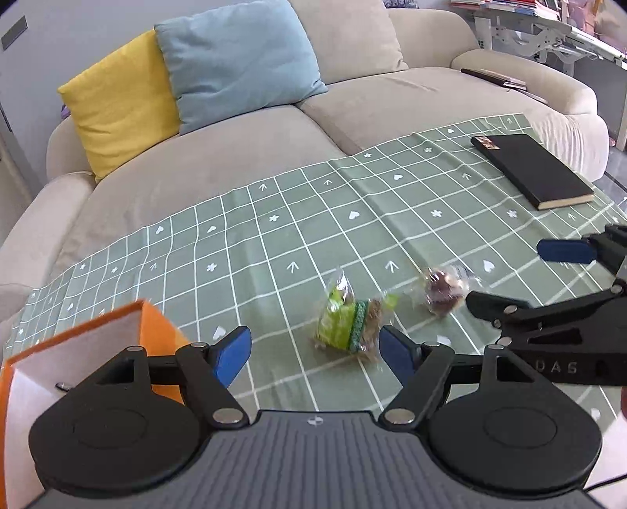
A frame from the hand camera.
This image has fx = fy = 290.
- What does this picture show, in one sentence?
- A black gripper with blue fingertips faces a table covered with a patterned cloth, with a sofa behind it.
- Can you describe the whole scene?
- A table with a green and white grid-patterned cloth holds two small wrapped items, a dark notebook and an open orange and white box. Black robotic grippers reach in from the bottom and right edges. Behind the table is a beige sofa with yellow, blue and beige cushions.
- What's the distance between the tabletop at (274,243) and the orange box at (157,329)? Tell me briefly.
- Roughly 204 millimetres in a straight line.
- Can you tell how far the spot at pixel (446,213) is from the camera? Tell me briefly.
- 331 millimetres.
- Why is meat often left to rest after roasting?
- Resting helps the meat hold on to its juices when it is sliced.
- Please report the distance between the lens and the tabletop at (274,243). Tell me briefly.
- It's 351 millimetres away.
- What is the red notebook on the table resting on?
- The notebook is actually black, and it rests on a green cloth with a white grid pattern.
